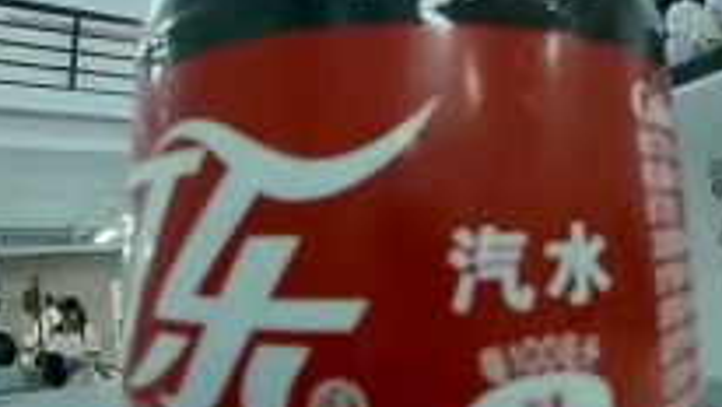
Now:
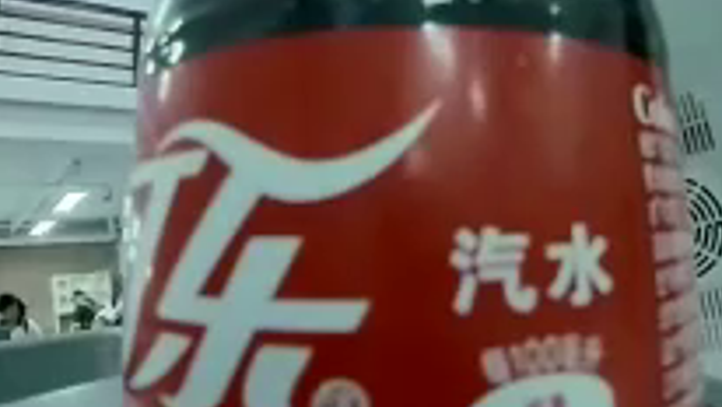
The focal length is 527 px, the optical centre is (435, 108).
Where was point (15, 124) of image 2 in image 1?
[96, 138]
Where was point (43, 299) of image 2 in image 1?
[103, 304]
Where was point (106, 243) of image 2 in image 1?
hidden
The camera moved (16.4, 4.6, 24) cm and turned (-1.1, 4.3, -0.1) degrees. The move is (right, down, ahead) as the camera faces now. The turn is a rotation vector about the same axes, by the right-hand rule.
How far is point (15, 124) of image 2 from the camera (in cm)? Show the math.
Same point in image 1: (96, 138)
Lens distortion: too large to triangulate
Depth by eye ≈ 345.4 cm
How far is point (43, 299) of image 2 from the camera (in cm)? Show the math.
Same point in image 1: (103, 304)
Lens distortion: too large to triangulate
Depth by eye ≈ 503.3 cm
